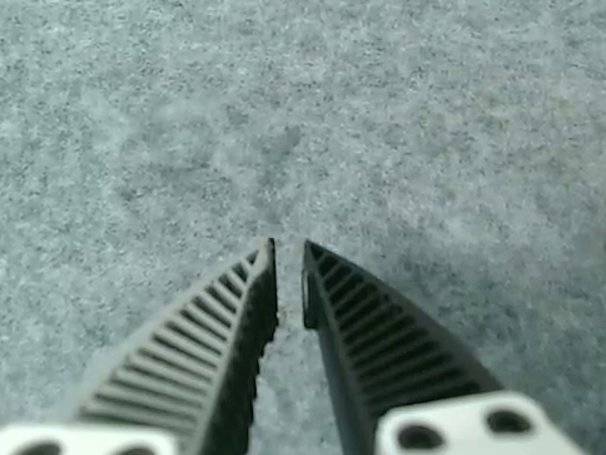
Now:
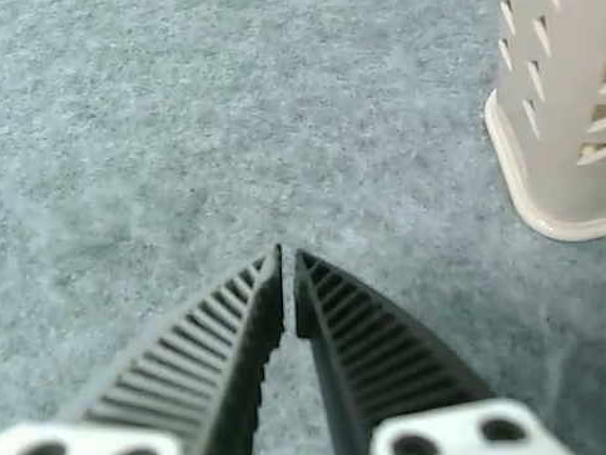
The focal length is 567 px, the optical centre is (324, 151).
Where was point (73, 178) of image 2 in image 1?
[150, 75]
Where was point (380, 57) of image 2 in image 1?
[525, 21]
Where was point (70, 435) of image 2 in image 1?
on the gripper
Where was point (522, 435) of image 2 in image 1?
on the gripper
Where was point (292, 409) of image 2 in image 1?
hidden
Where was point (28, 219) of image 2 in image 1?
[94, 111]
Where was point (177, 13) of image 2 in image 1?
out of view
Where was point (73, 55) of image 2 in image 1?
out of view
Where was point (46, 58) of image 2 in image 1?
out of view
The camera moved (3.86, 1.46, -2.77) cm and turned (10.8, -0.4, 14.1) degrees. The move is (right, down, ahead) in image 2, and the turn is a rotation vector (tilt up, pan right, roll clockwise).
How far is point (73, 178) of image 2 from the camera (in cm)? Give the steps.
In image 1: (150, 75)
Lens distortion: small
Without the rotation = (150, 75) rotated by (-10.8, 0.4, -14.1) degrees = (154, 225)
Disparity in x = 154 - 73 = 81 px
Pixels from centre = 154 - 324 = -170 px
Depth = (focal length * move right - pixels from centre * move ahead) / disparity = (567 * 3.86 - (-170) * (-2.77)) / 81 = (2188.62 - 470.9) / 81 = 1717.72 / 81 = 21.2 cm
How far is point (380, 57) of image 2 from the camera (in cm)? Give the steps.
In image 1: (525, 21)
Lens distortion: small
Without the rotation = (525, 21) rotated by (-10.8, 0.4, -14.1) degrees = (499, 85)
Disparity in x = 499 - 380 = 119 px
Pixels from centre = 499 - 324 = 175 px
Depth = (focal length * move right - pixels from centre * move ahead) / disparity = (567 * 3.86 - 175 * (-2.77)) / 119 = (2188.62 - (-484.75)) / 119 = 2673.37 / 119 = 22.5 cm
